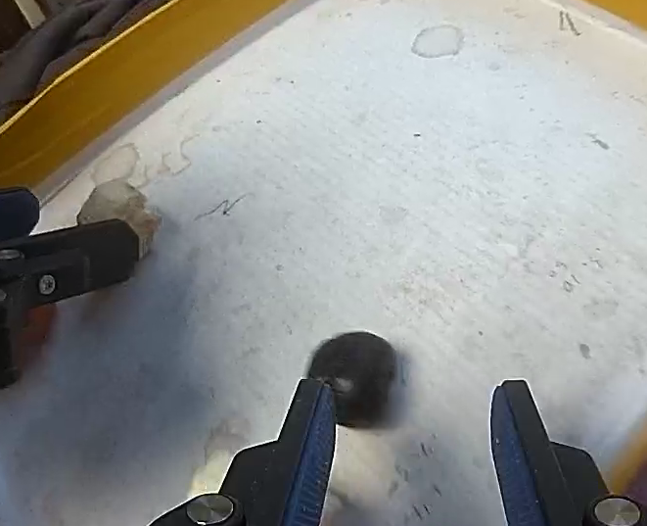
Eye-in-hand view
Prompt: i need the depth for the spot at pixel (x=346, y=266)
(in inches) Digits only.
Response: 7.6

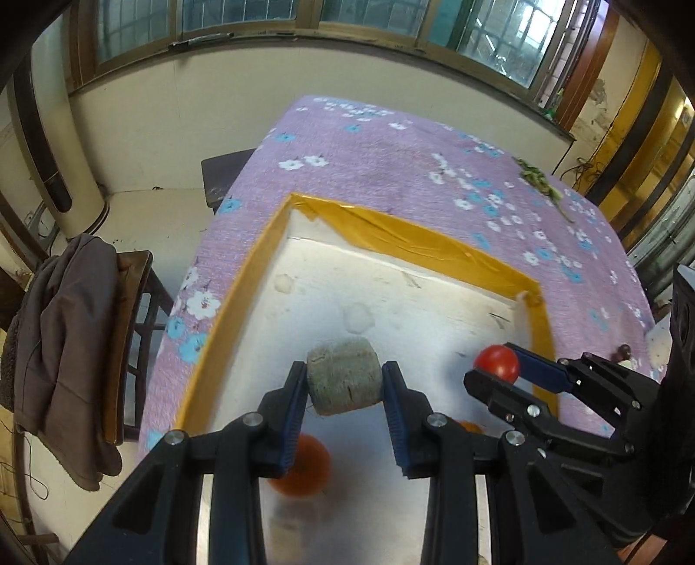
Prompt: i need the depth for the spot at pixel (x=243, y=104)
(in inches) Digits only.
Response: 34.8

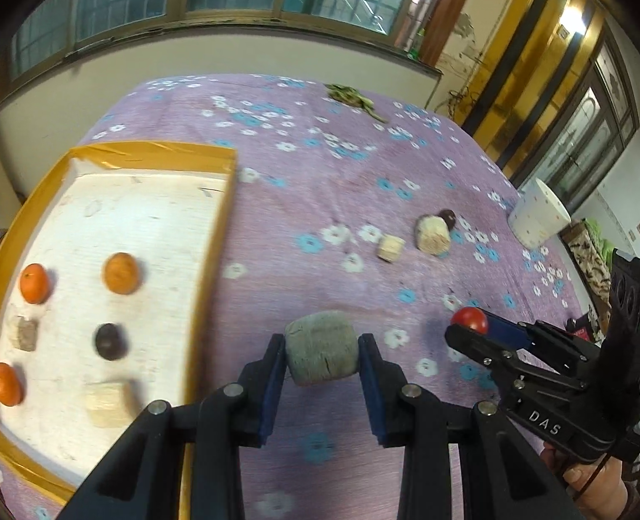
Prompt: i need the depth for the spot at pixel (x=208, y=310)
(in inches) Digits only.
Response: 6.9

